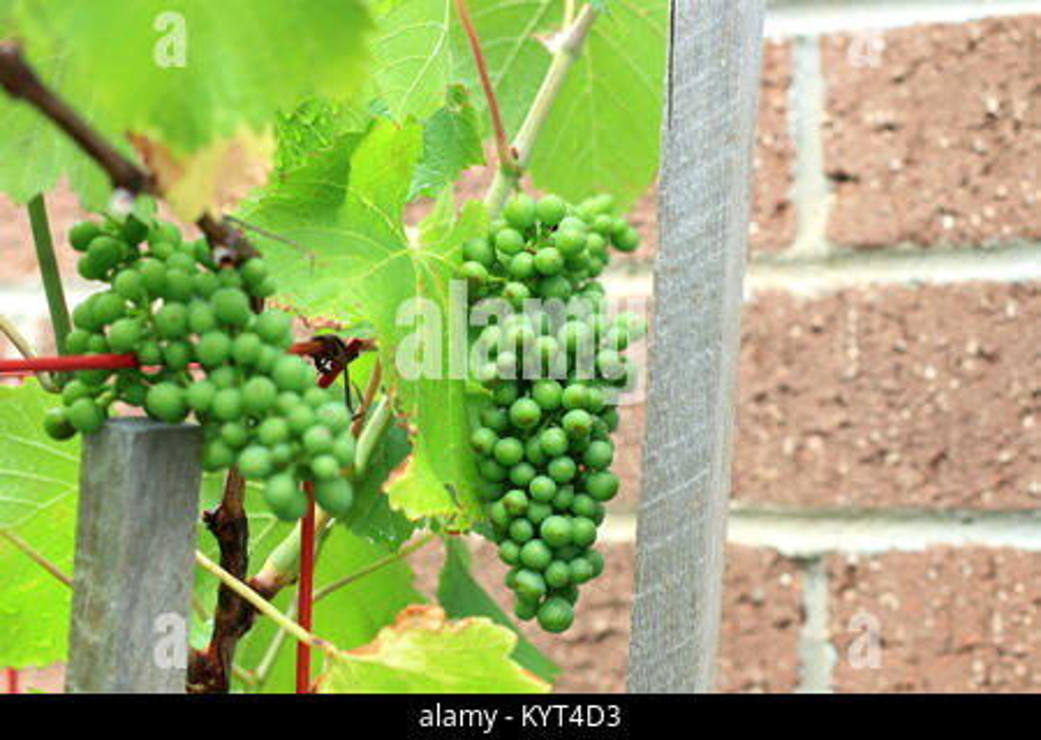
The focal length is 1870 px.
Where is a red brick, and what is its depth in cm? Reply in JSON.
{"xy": [611, 602], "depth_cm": 74.8}
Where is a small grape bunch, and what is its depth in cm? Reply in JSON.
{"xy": [549, 394], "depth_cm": 46.6}
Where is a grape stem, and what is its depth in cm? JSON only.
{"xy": [49, 271], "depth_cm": 45.0}
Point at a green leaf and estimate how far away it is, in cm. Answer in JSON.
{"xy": [382, 292], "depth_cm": 47.1}
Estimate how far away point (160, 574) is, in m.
0.394
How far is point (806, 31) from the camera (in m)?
0.718
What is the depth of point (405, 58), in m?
0.514
